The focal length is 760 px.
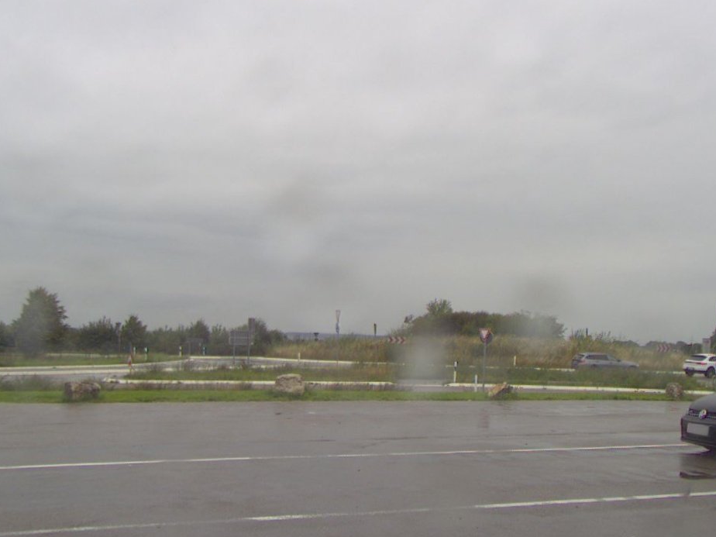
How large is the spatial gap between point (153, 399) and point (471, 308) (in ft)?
205

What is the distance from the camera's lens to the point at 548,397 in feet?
67.9

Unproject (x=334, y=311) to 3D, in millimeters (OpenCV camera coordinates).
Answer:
(-1544, 2712, 48086)

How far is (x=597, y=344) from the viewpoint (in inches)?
2504

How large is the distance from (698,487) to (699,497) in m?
0.38

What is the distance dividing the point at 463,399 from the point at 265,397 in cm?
494

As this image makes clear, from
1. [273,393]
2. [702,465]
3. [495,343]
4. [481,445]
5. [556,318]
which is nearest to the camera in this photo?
[702,465]

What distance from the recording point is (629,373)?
1624 inches

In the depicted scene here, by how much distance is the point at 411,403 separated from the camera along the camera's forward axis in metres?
17.4

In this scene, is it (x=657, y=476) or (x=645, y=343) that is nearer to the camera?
(x=657, y=476)

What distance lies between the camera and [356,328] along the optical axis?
7280 cm

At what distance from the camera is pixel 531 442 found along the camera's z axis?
1184 cm

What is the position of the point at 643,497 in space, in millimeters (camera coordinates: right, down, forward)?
(2840, 2208, 7616)

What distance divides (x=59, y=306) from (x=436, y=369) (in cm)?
3178

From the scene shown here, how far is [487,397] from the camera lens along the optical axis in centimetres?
2127

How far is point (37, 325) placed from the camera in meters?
57.4

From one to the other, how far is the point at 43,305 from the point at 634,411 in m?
51.7

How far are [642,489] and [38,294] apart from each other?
189ft

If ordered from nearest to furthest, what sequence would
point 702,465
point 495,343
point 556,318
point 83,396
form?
1. point 702,465
2. point 83,396
3. point 495,343
4. point 556,318

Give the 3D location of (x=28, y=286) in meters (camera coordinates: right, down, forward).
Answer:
(-26.28, 1.40, 59.46)

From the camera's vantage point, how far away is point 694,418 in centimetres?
1176

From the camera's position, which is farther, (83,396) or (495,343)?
(495,343)
